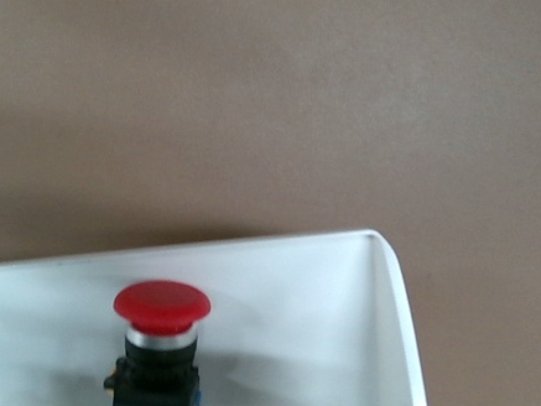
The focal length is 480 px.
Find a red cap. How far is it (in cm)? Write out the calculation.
Position in the image: (160, 307)
Endpoints: (114, 308), (209, 308)
Size in pixels = 209 - 114 = 95 px
True size ≈ 4.0 cm
Distance from the camera = focal length · true size / size in pixels = 480 · 4.0 / 95 = 20.2 cm
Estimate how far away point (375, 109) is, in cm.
33.1
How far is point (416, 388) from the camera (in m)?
0.19
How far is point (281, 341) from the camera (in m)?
0.23
